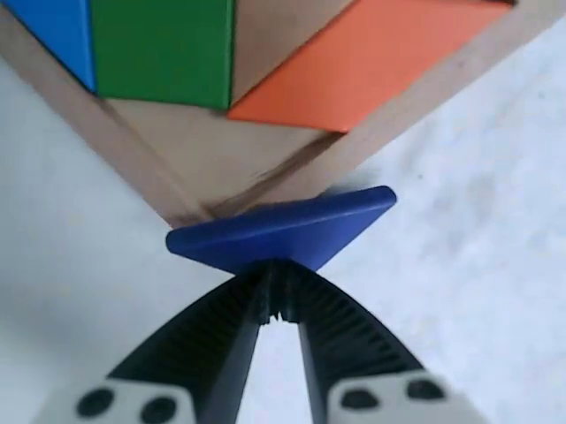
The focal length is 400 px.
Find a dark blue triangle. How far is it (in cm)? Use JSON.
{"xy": [283, 228], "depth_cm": 11.7}
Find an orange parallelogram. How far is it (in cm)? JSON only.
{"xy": [371, 57], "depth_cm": 11.0}
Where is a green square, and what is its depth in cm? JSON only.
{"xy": [164, 45], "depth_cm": 10.7}
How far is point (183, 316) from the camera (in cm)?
10.1
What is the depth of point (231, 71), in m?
0.112
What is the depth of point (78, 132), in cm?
12.0
